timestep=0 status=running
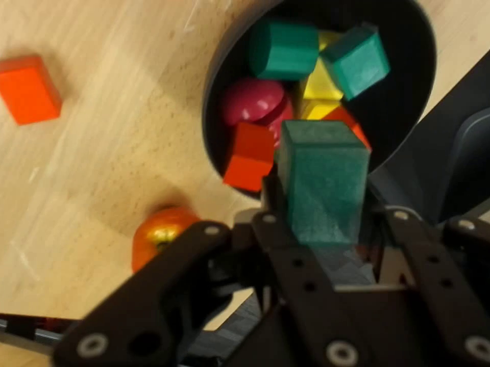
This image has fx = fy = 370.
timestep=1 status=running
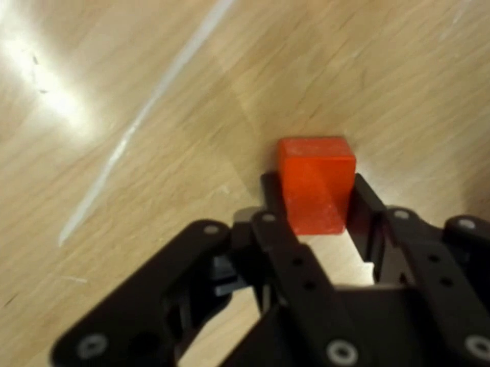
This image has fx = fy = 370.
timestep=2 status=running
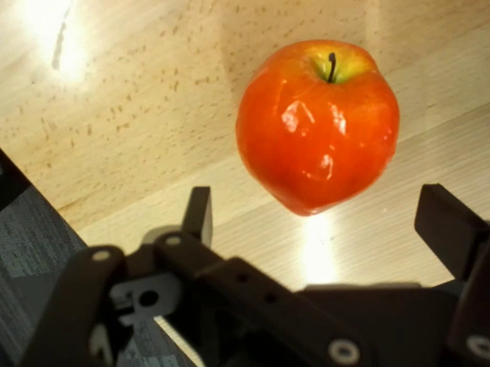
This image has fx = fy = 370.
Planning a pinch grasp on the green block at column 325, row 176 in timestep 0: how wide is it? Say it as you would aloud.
Three centimetres.
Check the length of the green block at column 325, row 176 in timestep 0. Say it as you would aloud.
Five centimetres.
